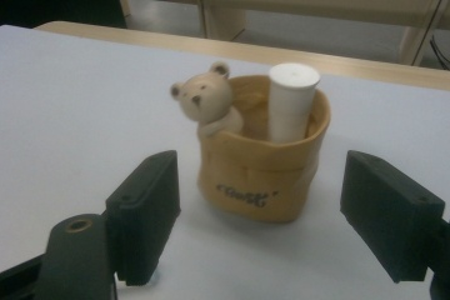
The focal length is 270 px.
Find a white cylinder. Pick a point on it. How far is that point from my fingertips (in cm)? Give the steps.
Where the fingertips would meet: pixel (258, 166), depth ≈ 11.2 cm
White cylinder: pixel (295, 78), depth ≈ 13.9 cm
Forward = object depth - fingertip depth = 13.9 - 11.2 = 2.7 cm
Right of the fingertips ≈ 2.1 cm
Down from the fingertips ≈ -4.3 cm
Straight-line distance = √(forward² + right² + down²) = √(2.7² + 2.1² + (-4.3)²) = 5.5 cm
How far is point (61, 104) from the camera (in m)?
0.32
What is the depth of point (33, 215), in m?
0.21
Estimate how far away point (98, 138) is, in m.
0.27
